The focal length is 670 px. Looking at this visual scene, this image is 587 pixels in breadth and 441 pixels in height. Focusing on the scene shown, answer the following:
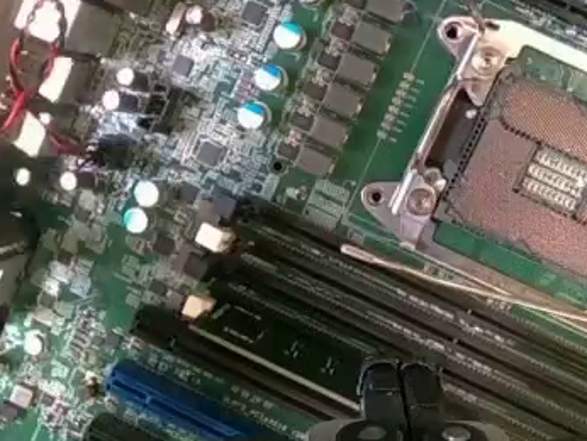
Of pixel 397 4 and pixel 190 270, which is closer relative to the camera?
pixel 397 4

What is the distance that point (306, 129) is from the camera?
21.2 cm

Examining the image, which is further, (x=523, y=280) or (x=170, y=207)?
(x=170, y=207)

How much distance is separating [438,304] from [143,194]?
0.102 meters

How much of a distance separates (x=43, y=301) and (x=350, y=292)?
0.105 metres

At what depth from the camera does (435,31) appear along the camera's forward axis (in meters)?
0.202

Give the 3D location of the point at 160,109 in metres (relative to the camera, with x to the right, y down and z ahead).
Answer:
(-0.043, -0.037, 0.221)

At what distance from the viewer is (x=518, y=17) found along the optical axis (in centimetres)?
19.5

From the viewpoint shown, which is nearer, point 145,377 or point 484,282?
point 484,282

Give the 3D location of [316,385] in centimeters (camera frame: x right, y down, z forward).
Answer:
(0.8, 5.3, 21.9)

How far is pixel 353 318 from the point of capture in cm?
21.4

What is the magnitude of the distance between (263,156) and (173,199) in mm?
33

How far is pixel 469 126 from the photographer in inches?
7.94

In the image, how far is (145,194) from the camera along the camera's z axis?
0.225 m

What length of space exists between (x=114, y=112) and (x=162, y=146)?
2.0 centimetres

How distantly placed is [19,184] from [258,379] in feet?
0.342

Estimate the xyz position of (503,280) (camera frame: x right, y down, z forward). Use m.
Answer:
(0.065, 0.019, 0.204)

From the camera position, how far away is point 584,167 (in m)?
0.196

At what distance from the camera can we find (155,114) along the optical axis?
221 millimetres

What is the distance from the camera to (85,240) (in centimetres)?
23.0

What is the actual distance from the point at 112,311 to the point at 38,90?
7.8 cm
